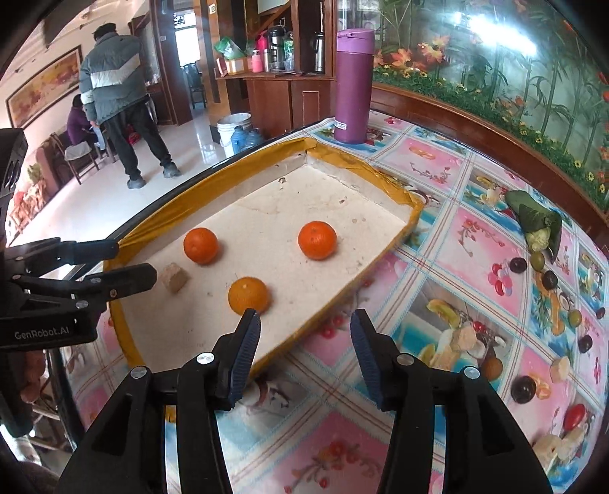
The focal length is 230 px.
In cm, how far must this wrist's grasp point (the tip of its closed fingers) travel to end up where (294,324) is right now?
5.7

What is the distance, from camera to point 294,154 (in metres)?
0.30

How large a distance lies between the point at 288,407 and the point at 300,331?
0.06 meters

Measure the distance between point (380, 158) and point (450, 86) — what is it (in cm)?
98.5

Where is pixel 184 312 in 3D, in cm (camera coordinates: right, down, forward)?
(-10.8, 5.4, 18.9)

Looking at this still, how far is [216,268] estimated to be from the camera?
0.22 metres

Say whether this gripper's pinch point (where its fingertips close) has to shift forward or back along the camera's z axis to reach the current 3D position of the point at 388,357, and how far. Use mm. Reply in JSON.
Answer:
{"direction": "back", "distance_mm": 52}

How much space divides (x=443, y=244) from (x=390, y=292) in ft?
0.33

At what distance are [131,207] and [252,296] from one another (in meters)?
2.07

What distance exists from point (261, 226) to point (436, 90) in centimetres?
119.1

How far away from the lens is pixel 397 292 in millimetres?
198

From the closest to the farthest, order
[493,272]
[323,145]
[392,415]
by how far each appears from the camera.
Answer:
[392,415]
[493,272]
[323,145]

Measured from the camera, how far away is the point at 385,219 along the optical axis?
0.25 meters

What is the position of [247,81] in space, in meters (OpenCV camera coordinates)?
(-0.381, -1.203, 1.280)

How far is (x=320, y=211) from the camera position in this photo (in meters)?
0.26

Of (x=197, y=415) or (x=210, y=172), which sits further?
(x=210, y=172)

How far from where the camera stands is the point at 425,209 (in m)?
0.27

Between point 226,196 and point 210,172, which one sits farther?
point 210,172

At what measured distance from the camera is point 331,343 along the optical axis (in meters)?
0.17

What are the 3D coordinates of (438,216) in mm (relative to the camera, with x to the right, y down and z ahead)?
(174, -49, 262)

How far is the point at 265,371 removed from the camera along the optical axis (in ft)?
0.52

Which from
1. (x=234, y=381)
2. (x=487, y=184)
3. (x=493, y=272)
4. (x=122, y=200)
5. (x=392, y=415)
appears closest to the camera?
(x=234, y=381)

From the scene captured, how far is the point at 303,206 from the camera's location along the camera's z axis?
0.27m

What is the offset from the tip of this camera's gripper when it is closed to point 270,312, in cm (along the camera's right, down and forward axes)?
(-2.8, 1.2, 6.0)

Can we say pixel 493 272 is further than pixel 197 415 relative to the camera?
Yes

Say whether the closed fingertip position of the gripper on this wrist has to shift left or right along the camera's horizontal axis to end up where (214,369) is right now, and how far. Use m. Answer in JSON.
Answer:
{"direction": "left", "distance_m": 0.032}

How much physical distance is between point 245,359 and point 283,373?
86 mm
